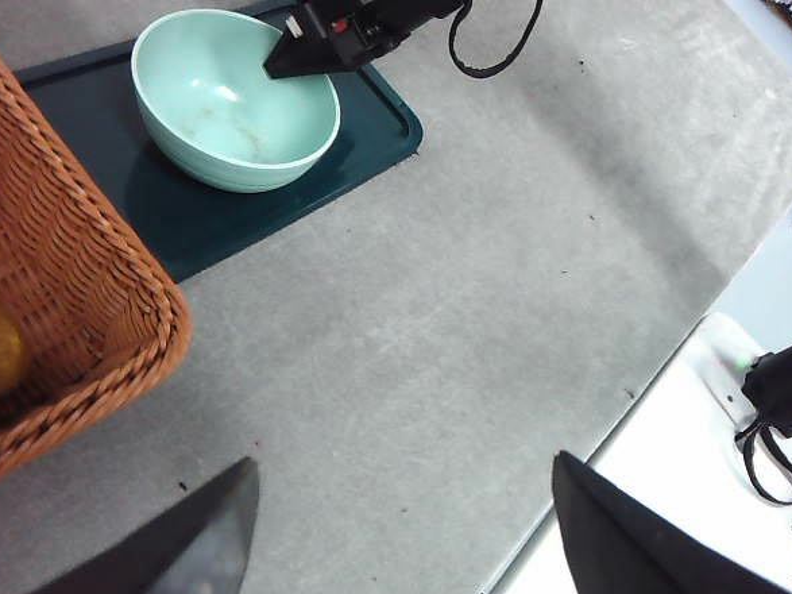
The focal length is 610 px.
Query: To line the hand up with the bowl at column 235, row 101, how far left or right, and how far up or down? I need it in inches. Answer in JSON. Positive means right and up.
Result: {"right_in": -4.8, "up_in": 2.6}
Query: Advance the TCP 9.2 inches along its approach direction: would it remain short of the bowl at column 235, row 101? Answer in JSON.
Result: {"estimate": true}
